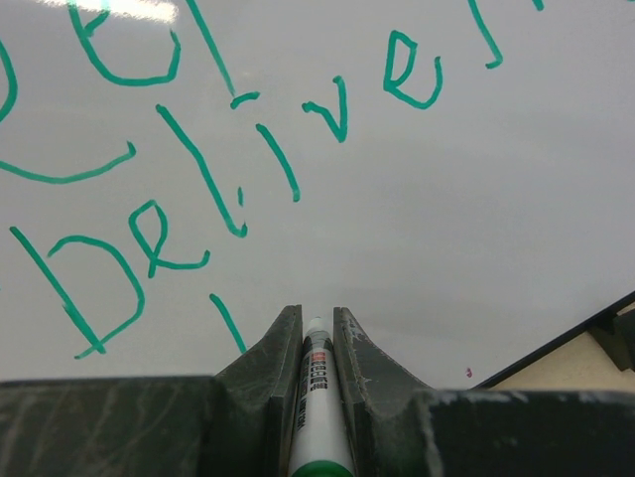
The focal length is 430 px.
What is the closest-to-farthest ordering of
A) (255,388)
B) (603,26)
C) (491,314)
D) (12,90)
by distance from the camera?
1. (255,388)
2. (12,90)
3. (603,26)
4. (491,314)

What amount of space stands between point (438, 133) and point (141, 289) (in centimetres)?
13.4

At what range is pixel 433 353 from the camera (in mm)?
201

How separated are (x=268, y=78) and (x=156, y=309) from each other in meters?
0.102

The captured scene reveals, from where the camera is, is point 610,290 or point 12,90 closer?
point 12,90

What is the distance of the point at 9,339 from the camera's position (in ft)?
0.566

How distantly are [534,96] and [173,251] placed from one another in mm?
157

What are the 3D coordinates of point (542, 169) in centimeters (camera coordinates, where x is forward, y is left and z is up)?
(18.1, -9.6, 2.9)

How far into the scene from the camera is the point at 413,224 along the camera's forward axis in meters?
0.180

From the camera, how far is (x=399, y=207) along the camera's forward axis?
0.177 meters

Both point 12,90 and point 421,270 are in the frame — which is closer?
point 12,90

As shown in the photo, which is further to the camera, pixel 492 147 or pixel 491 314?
pixel 491 314

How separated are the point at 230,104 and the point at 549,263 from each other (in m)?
0.155

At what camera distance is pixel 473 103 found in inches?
6.63

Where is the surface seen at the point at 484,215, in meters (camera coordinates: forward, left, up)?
(0.183, -0.072, 0.010)

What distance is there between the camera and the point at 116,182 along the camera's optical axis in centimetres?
16.0

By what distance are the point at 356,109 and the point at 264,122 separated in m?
0.035

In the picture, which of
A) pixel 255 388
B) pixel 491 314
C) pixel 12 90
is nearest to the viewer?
pixel 255 388

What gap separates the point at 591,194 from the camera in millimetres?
187

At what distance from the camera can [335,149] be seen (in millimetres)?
167

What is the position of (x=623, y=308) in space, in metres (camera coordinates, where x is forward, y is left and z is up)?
(0.210, -0.153, -0.035)

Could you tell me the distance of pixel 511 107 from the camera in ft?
0.561

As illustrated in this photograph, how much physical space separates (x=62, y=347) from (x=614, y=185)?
24.7cm
